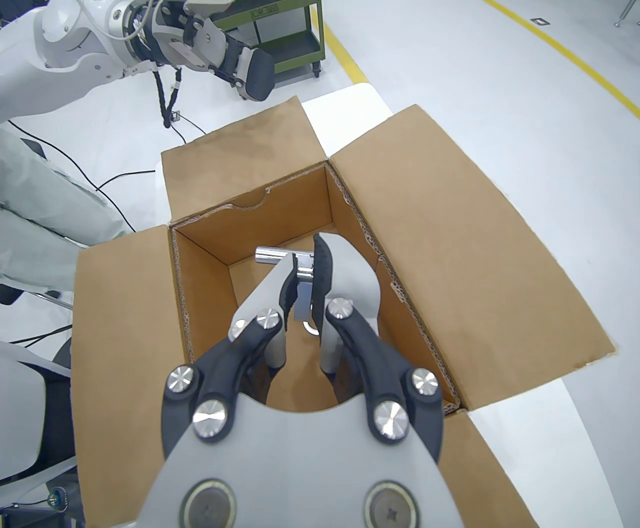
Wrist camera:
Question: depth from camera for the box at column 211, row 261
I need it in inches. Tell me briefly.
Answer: The range from the camera to the box at column 211, row 261 is 15.5 in.

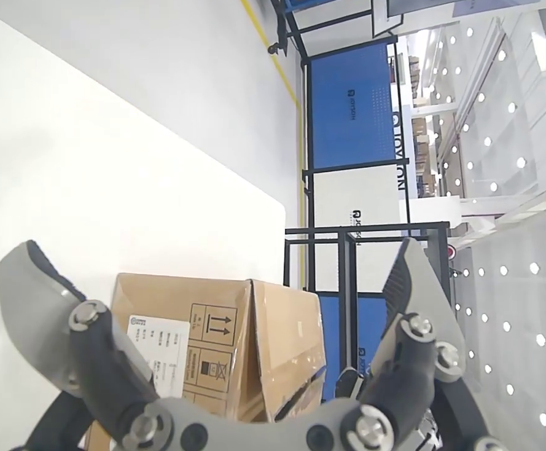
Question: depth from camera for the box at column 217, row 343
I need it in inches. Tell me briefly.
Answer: The range from the camera to the box at column 217, row 343 is 9.5 in.

